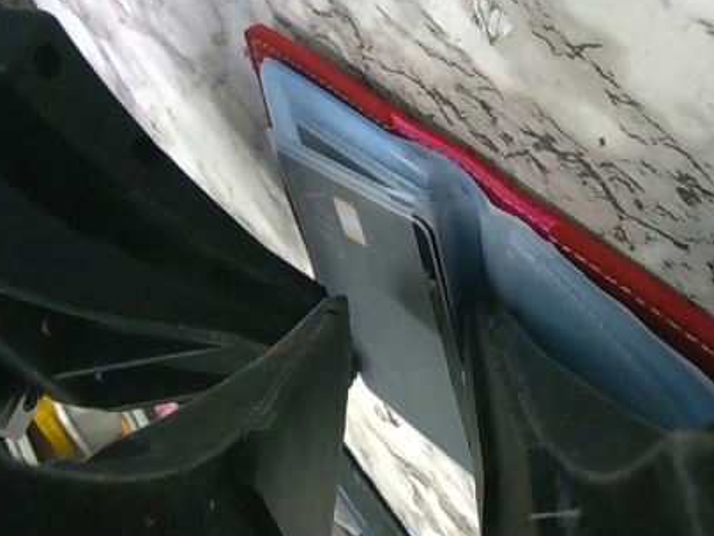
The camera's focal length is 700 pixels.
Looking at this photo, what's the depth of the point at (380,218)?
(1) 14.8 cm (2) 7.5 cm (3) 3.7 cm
(1) 14.8 cm
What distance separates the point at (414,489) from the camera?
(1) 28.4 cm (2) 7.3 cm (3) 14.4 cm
(1) 28.4 cm
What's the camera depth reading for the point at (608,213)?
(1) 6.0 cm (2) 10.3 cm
(2) 10.3 cm
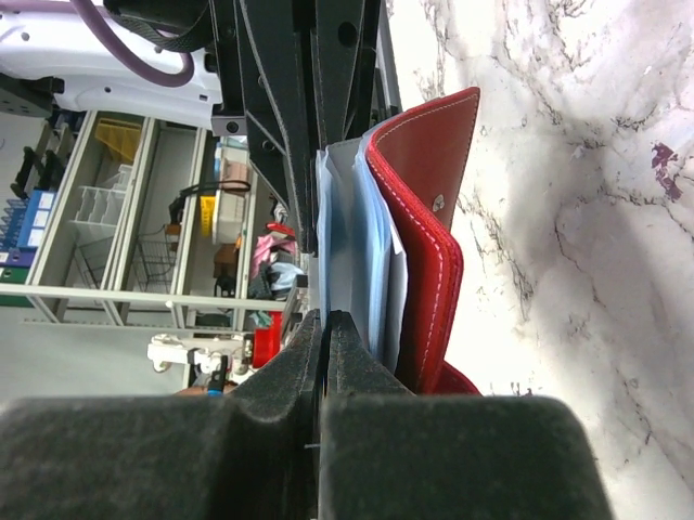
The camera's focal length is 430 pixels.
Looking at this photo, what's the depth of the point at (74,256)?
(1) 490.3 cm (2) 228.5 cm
(2) 228.5 cm
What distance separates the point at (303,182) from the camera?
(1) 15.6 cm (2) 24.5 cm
(1) 15.6 cm
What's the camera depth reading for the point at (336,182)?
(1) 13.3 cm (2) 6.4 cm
(1) 13.3 cm
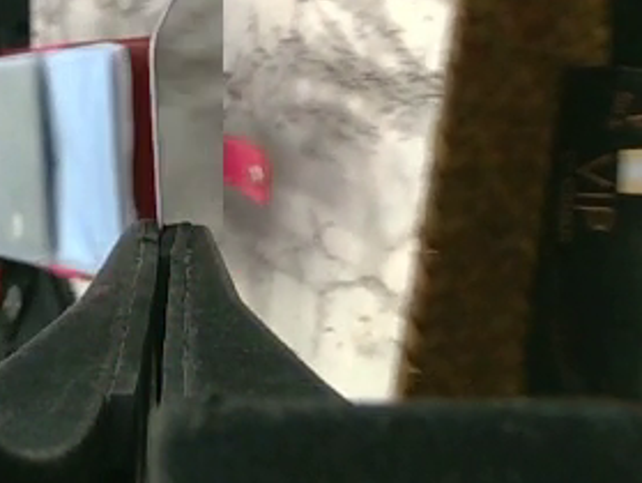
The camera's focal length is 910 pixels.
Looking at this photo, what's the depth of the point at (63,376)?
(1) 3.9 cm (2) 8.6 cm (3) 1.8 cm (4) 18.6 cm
(2) 8.6 cm
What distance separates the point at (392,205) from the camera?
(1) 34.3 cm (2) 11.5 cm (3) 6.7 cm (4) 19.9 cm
(1) 34.3 cm
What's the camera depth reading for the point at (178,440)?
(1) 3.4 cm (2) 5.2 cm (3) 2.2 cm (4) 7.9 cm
(1) 3.4 cm
